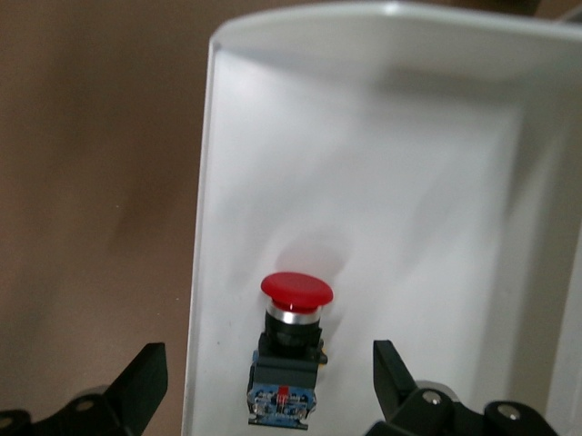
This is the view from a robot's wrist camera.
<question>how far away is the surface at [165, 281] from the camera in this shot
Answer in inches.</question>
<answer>14.0 in</answer>
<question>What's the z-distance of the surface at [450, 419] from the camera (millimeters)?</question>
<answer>96 mm</answer>
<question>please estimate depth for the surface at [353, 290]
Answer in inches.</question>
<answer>8.3 in</answer>
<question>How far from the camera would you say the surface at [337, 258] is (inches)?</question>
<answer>8.2 in</answer>
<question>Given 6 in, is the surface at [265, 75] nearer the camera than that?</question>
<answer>no</answer>
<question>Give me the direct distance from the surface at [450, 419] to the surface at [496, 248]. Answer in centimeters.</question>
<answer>14.5 cm</answer>
